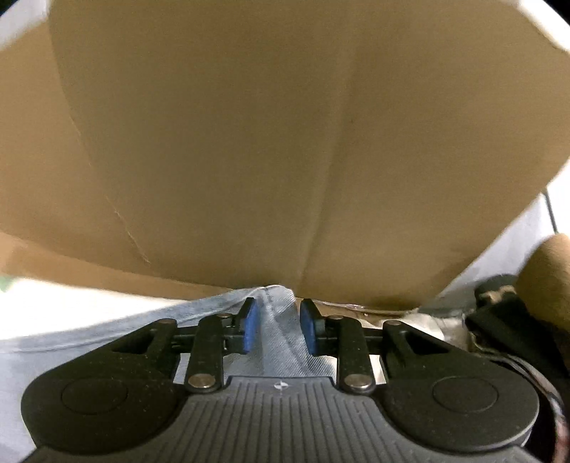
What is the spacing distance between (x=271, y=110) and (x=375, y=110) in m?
0.035

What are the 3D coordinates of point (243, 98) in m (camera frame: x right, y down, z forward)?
(-0.011, -0.048, 0.079)

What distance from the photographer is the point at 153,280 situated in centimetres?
18.7

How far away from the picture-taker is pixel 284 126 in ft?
0.283

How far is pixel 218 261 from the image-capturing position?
161 millimetres

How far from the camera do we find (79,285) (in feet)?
0.562

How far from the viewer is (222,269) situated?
0.547 ft

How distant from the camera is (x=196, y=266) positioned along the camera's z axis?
0.169 m

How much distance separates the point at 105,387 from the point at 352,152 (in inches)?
4.19

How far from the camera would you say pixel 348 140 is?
0.087 metres

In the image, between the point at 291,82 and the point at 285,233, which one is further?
the point at 285,233

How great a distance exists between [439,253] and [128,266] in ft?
0.716

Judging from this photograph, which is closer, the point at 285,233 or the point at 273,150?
the point at 273,150

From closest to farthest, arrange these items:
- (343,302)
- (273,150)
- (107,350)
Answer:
(107,350), (273,150), (343,302)

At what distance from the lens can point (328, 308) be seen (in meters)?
0.184

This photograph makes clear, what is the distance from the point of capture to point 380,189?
0.334 feet

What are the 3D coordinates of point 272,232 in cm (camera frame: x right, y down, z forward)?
(-0.3, -0.3, 13.2)

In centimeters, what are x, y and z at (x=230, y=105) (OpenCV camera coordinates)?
(-1.6, -4.6, 8.2)

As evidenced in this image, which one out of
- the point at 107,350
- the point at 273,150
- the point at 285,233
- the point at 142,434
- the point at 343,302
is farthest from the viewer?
the point at 343,302

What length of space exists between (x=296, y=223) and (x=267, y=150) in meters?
0.042

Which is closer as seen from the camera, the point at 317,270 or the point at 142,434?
the point at 142,434

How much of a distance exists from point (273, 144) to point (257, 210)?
0.120 ft

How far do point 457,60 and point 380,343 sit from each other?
102 millimetres
